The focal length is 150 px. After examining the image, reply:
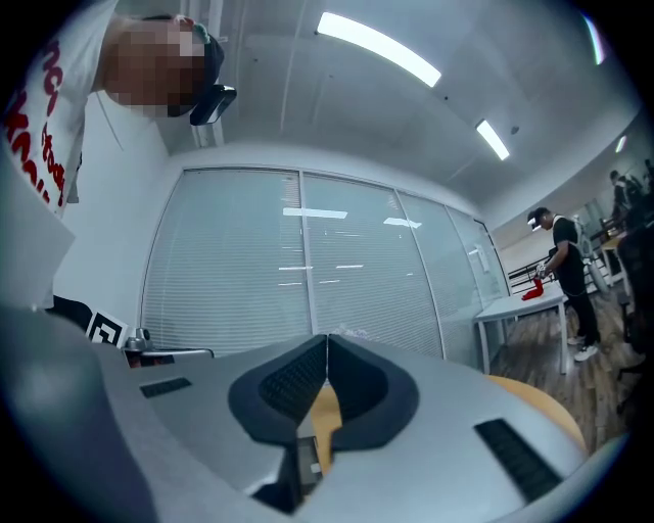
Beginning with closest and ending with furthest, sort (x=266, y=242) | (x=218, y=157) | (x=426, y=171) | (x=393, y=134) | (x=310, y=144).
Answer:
(x=266, y=242)
(x=218, y=157)
(x=310, y=144)
(x=393, y=134)
(x=426, y=171)

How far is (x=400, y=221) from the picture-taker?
4.774 feet

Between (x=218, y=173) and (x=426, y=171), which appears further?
(x=426, y=171)

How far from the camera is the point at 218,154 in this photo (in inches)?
44.45

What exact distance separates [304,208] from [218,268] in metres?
0.742

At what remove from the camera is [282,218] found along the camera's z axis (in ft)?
3.564

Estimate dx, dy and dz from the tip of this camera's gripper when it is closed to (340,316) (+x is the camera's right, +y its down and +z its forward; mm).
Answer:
(91, 294, 833)

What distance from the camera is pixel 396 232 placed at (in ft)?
4.517

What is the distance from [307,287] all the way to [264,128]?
1933 millimetres

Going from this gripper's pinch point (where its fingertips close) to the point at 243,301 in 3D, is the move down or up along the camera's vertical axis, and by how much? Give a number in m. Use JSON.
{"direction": "down", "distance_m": 0.183}

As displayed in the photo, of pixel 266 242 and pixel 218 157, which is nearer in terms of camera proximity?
pixel 266 242

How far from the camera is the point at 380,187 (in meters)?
1.581

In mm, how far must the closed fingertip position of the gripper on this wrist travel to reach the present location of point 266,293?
855

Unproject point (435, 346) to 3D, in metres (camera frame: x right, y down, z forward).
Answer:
(0.921, 0.728, 1.053)

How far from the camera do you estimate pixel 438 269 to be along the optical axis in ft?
4.555

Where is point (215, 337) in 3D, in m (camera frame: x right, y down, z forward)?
(-0.623, 0.424, 0.694)

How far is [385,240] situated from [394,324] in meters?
0.693

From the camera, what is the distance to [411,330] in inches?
41.13

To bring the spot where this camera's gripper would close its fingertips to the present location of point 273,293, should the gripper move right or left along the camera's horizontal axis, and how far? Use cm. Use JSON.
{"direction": "left", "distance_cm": 31.7}

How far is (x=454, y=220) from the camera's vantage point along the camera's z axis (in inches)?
75.94

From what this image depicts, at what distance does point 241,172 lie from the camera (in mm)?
1143

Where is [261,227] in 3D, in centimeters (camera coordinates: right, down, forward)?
(-46.2, -23.8, 101.4)

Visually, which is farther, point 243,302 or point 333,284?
point 333,284

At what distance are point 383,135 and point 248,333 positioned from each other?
10.125 ft

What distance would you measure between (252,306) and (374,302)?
79.2 cm

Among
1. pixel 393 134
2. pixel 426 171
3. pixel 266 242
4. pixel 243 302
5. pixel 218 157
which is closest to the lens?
pixel 243 302

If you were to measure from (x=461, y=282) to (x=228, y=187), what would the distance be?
2534 millimetres
